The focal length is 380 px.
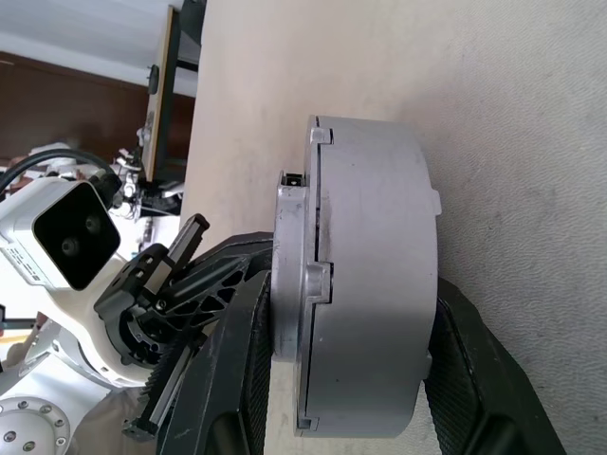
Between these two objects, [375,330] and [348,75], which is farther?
[348,75]

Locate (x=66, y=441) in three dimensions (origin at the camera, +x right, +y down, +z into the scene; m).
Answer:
(-0.138, 0.129, 0.216)

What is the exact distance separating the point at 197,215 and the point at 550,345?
17.1 cm

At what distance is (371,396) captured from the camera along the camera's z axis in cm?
7.6

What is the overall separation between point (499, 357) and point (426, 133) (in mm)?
88

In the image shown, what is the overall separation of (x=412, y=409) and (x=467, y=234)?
0.057 meters

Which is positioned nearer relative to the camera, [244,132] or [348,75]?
[348,75]

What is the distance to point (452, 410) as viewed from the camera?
0.067 m

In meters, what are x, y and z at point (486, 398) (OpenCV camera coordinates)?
(0.031, 0.029, 0.060)

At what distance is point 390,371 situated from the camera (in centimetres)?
7.3

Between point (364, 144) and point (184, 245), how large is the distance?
13.0 cm

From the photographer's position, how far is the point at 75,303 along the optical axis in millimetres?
165

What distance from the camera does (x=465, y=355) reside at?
66mm

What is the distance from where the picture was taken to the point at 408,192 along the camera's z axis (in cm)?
7.7

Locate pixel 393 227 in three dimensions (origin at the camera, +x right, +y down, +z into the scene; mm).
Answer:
(19, 1, 73)

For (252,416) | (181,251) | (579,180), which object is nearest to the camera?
(252,416)

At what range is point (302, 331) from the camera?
7.4 cm

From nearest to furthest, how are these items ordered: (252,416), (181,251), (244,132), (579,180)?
1. (252,416)
2. (579,180)
3. (181,251)
4. (244,132)

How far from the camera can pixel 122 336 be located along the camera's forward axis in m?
0.168

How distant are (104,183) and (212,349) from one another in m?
0.144

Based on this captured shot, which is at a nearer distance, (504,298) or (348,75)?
(504,298)

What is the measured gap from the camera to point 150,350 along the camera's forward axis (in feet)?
0.565

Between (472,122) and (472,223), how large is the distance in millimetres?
31
